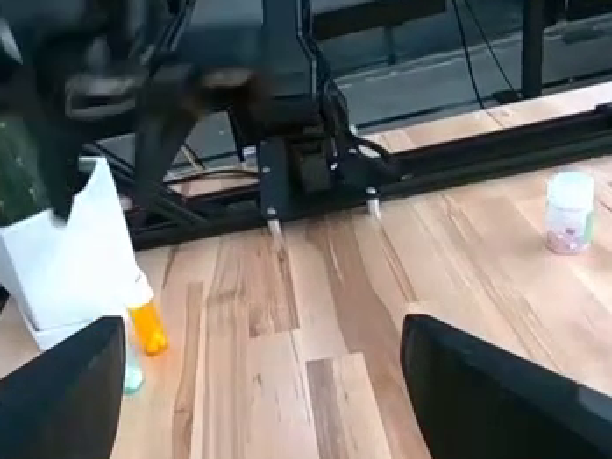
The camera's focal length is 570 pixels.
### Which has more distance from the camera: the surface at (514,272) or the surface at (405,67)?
The surface at (405,67).

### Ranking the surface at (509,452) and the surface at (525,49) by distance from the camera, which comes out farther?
The surface at (525,49).

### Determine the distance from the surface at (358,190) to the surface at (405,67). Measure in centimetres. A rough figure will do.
About 310 centimeters.

